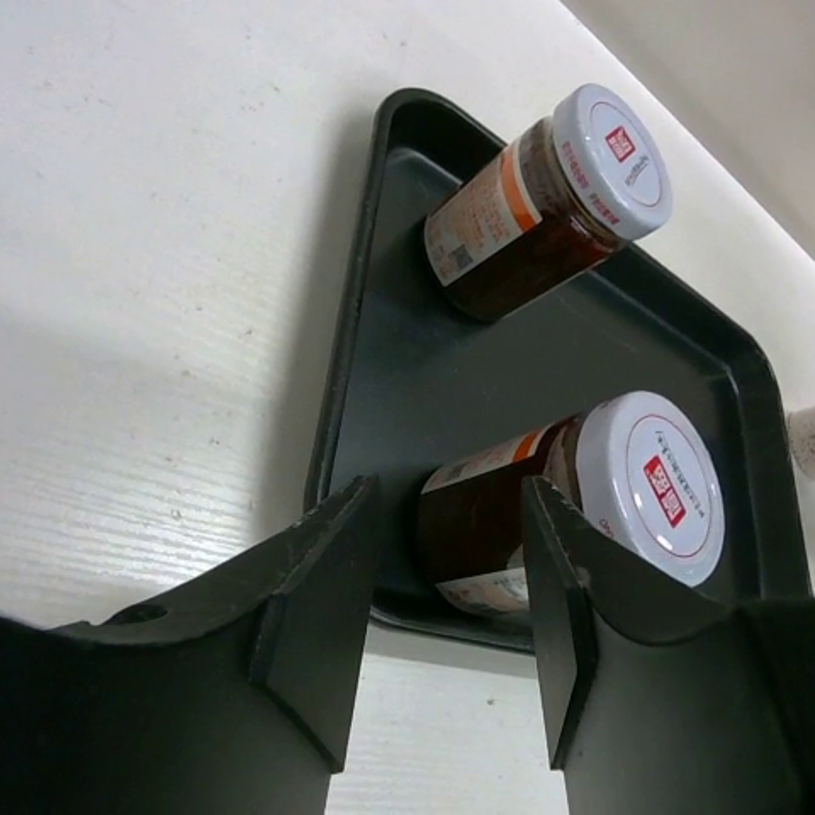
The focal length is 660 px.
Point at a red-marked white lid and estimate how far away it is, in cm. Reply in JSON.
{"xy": [608, 153], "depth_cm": 24.1}
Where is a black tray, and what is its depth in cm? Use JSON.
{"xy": [432, 386], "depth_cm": 28.1}
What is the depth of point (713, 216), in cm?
55.5
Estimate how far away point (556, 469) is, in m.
0.20
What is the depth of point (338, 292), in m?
0.26
